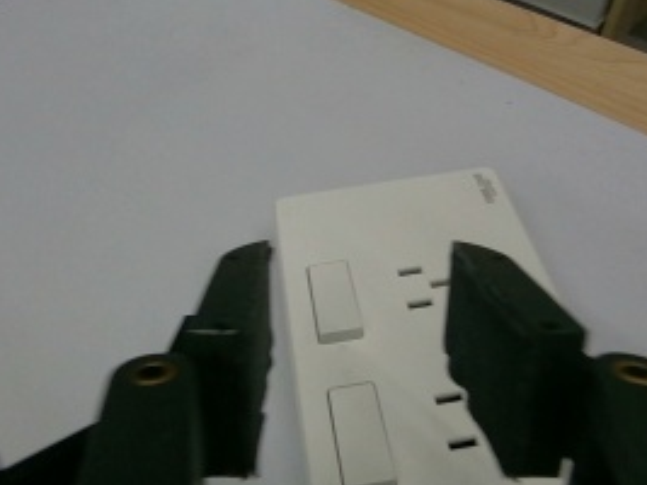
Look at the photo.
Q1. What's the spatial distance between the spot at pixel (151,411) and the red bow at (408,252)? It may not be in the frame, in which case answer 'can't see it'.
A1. can't see it

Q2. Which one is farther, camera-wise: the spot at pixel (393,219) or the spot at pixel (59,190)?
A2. the spot at pixel (59,190)

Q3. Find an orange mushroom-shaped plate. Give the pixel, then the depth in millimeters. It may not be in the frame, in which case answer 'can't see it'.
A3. can't see it

